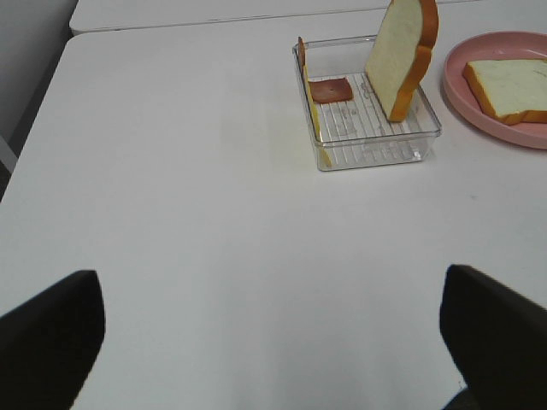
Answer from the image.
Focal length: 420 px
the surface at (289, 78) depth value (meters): 0.58
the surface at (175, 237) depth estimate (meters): 0.42
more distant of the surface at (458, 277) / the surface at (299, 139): surface at (299, 139)
